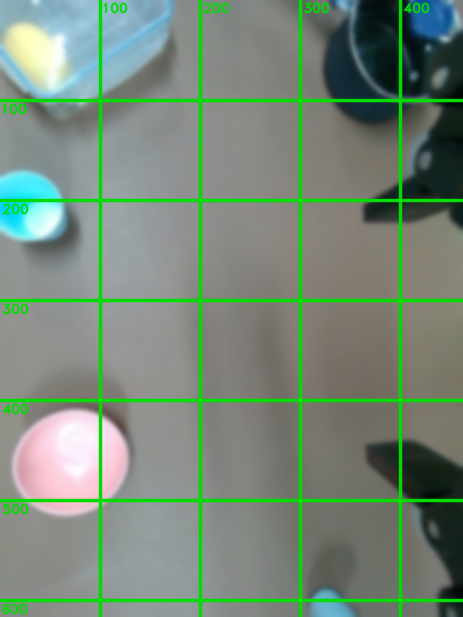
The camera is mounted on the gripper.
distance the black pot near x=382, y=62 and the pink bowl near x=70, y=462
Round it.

72 centimetres

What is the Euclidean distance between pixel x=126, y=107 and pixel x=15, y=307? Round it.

30 centimetres

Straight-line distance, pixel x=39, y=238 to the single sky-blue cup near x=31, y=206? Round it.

7 centimetres

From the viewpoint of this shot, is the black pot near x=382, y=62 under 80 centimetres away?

Yes

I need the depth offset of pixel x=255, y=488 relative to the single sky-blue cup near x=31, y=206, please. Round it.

9 centimetres

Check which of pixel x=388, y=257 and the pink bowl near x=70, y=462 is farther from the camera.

Pixel x=388, y=257

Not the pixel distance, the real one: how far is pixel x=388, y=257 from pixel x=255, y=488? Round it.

42 centimetres

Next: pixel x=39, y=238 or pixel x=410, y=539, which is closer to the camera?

Pixel x=39, y=238

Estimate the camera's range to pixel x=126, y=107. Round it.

50 centimetres

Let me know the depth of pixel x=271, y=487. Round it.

58 centimetres

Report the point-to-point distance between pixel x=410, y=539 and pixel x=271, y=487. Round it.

28 centimetres

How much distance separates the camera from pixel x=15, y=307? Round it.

48 centimetres

